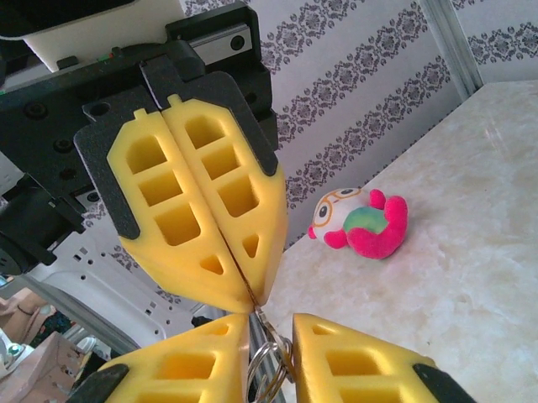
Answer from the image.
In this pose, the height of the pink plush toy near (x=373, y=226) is 8 centimeters.
